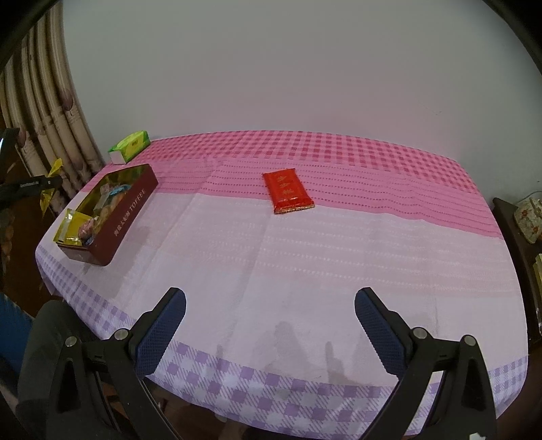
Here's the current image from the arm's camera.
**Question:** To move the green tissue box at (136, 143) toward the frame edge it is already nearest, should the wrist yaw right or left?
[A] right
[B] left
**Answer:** A

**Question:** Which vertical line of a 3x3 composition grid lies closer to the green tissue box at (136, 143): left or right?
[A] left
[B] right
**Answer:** A

